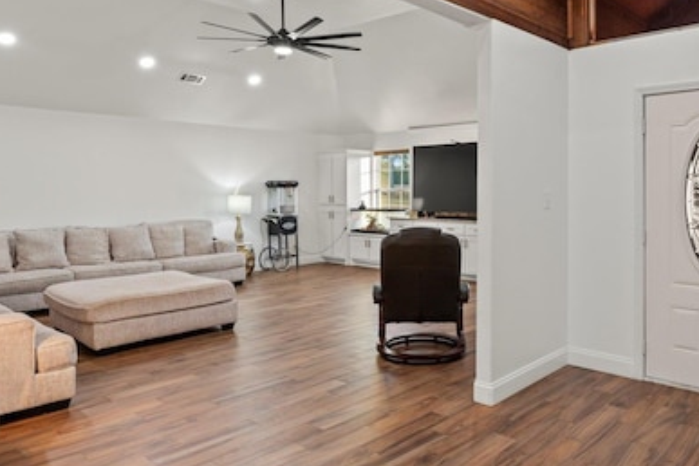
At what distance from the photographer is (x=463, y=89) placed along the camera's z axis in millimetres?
7759

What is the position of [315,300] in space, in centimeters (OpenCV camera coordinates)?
(-39, 84, 727)

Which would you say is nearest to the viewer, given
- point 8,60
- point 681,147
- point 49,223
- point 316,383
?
point 681,147

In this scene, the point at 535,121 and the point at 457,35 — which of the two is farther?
the point at 457,35

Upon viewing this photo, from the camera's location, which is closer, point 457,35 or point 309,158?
point 457,35

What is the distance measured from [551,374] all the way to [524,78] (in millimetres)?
2196

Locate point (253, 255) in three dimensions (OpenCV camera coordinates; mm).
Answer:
(-1526, 346, 9610)

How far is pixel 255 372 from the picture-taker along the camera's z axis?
14.9 feet

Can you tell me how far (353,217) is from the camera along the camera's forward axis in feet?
33.7

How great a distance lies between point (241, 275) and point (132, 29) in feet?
11.7

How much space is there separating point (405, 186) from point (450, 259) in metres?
5.50

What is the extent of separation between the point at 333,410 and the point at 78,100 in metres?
6.01

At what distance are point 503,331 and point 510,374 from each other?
31 centimetres

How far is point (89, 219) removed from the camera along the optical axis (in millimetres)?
8251

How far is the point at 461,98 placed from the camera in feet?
26.2

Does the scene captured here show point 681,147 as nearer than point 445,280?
Yes

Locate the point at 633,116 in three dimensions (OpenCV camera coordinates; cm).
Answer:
(208, -85, 377)

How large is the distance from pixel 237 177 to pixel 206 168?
551mm

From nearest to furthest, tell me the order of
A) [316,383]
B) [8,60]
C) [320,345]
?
[316,383], [320,345], [8,60]

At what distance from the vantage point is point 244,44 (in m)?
7.21

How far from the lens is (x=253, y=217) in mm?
9926

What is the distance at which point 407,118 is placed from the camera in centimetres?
914

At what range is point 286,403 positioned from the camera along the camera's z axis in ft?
12.8
